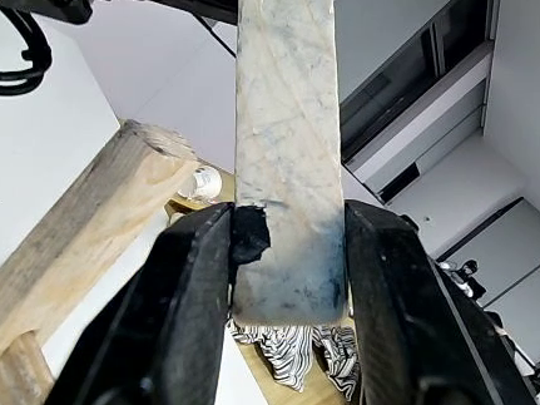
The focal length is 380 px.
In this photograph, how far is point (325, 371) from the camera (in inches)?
30.68

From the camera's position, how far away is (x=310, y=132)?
0.105 metres

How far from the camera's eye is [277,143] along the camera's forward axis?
10.4 cm

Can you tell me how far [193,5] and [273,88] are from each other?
7.9 centimetres

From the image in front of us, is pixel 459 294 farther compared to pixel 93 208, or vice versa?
pixel 93 208

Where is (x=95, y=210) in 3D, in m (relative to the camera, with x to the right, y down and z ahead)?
(-0.069, 0.003, 0.154)

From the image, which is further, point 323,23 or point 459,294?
point 323,23

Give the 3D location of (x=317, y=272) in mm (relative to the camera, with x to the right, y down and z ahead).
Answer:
(12, 17, 94)

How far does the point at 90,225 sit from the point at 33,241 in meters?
0.029

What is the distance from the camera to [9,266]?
0.543 ft

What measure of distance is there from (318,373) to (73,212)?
716 millimetres

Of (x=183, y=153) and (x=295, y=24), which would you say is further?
(x=183, y=153)

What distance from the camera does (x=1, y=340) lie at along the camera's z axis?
6.59 inches

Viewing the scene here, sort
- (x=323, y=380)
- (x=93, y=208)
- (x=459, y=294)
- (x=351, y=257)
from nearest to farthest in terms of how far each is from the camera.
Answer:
1. (x=459, y=294)
2. (x=351, y=257)
3. (x=93, y=208)
4. (x=323, y=380)

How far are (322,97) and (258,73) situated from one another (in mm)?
20

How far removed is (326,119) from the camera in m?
0.106

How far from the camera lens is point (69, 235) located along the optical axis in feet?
0.514

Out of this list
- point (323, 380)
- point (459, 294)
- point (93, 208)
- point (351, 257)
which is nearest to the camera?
point (459, 294)

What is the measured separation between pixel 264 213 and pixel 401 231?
3.5 centimetres

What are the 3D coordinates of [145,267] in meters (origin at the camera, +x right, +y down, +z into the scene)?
(-0.022, 0.012, 0.069)

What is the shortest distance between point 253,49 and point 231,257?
0.201ft

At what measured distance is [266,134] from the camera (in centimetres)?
10.4

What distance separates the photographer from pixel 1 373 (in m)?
0.170
